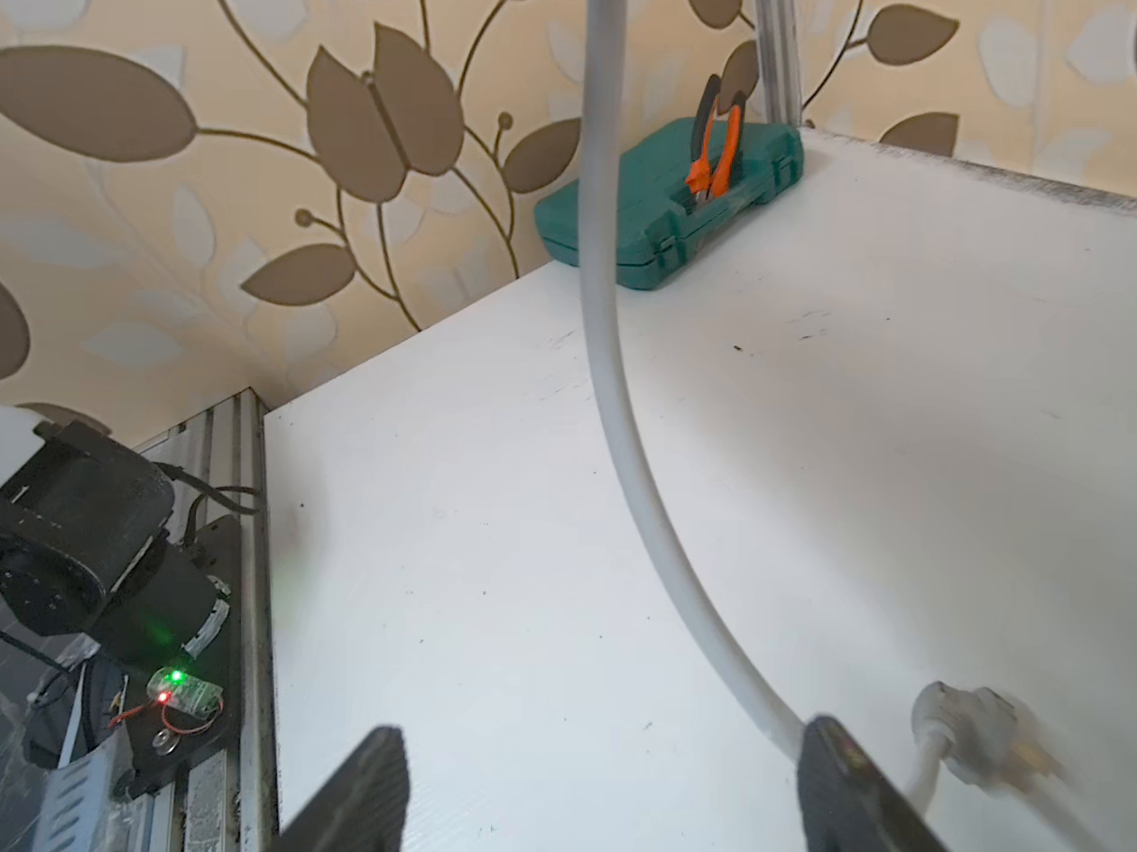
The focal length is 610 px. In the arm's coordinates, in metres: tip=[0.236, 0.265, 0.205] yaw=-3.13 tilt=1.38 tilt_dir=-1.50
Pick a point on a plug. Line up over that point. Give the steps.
Plug: pixel (977, 728)
Where the gripper would land: below the picture
Error right in the picture ≈ 0.109 m
Error up in the picture ≈ 0.074 m
Picture right, in the arm's axes = (cos(yaw), sin(yaw)) = (cos(-3.13), sin(-3.13)) = (-1.000, -0.012)
Picture up, in the arm's axes = (-sin(yaw), cos(yaw)) = (0.012, -1.000)
Move = error right × picture right + error up × picture up = 0.109 × (-1.000, -0.012) + 0.074 × (0.012, -1.000) = (-0.108, -0.075) m
Target = tip + move = (0.236, 0.265) + (-0.108, -0.075) = (0.128, 0.190) m
Distance to move = √((-0.108)² + (-0.075)²) = 0.131 m
Lined up to begin with (within 0.02 m)? 0.131 ≥ 0.02, so no
